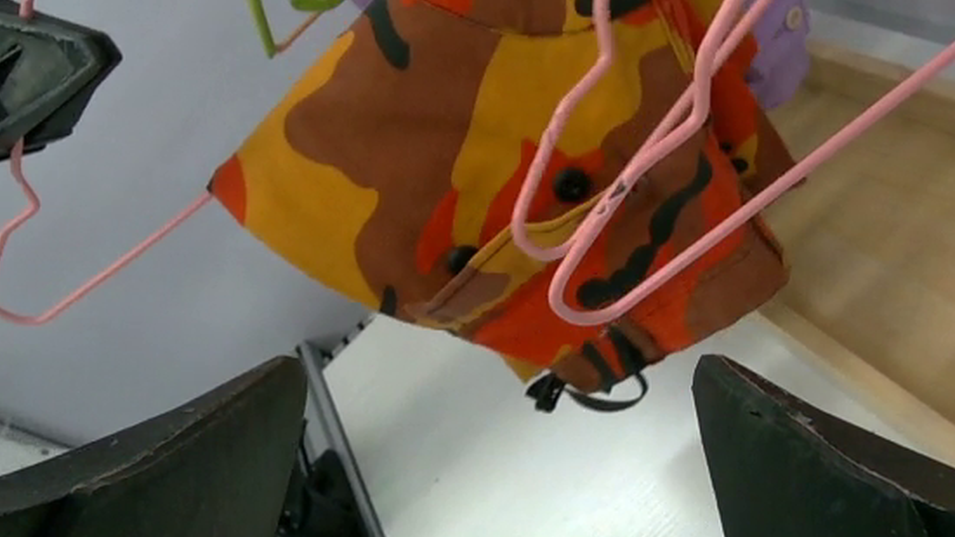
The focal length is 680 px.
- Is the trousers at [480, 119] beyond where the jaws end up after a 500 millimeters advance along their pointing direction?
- Nope.
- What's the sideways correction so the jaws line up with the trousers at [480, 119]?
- About 12 millimeters left, I think.
